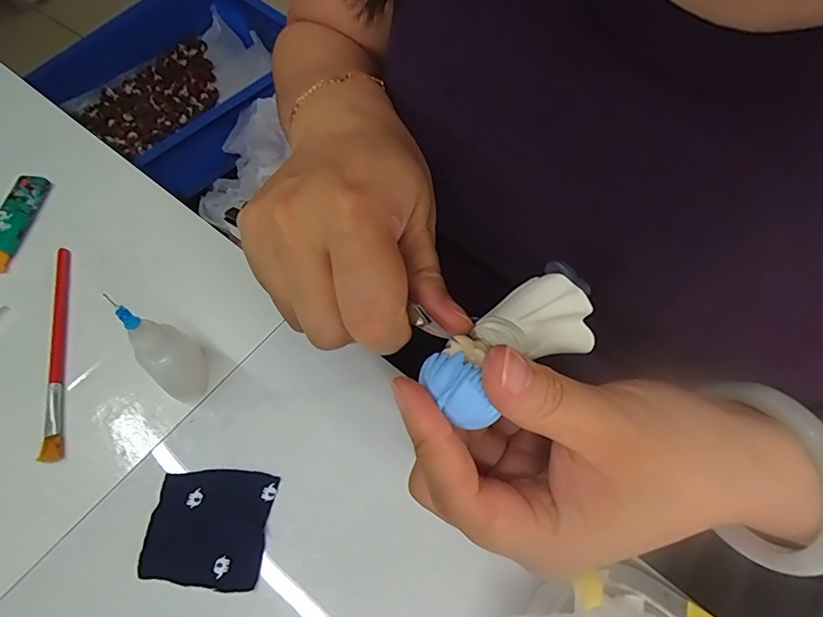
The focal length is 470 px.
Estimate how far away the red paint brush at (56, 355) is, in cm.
29.2
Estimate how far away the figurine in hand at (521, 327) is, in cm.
14.5
